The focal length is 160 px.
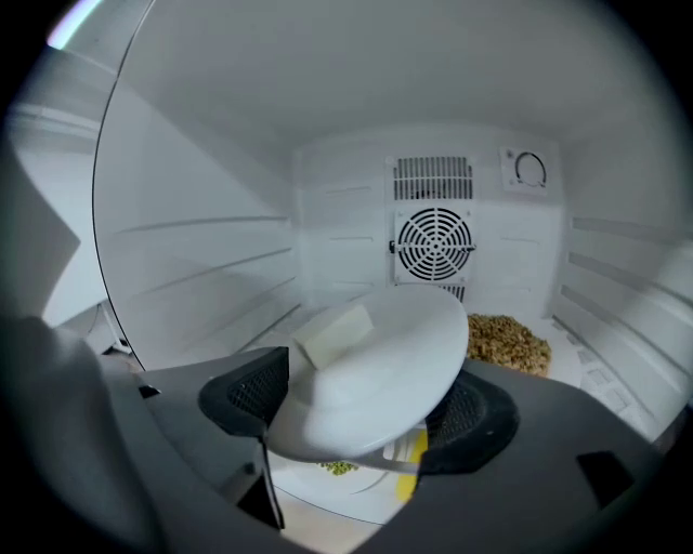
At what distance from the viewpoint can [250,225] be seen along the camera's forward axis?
14.8 centimetres

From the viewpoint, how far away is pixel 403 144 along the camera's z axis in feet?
0.490

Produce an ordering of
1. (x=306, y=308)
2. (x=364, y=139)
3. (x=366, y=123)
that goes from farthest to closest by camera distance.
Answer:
(x=306, y=308)
(x=364, y=139)
(x=366, y=123)

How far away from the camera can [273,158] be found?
0.514 feet

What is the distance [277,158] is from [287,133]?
0.104 feet

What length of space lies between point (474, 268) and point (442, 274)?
0.135 feet

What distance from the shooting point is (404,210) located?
0.166 m

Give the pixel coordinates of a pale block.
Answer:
[334, 331]

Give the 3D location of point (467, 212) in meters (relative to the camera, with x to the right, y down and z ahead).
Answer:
(0.127, -0.065, 0.146)

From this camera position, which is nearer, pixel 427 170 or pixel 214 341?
pixel 214 341

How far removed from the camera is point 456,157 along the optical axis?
0.444 ft

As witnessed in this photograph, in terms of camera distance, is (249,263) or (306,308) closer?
(249,263)

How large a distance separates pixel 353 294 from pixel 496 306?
188 millimetres

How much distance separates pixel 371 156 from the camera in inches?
6.47

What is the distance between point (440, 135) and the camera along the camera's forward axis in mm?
133

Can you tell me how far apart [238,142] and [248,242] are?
0.100 m

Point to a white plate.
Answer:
[379, 363]

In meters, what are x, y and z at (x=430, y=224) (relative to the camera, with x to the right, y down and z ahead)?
(0.086, -0.051, 0.156)

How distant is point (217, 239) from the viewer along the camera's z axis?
0.115 meters
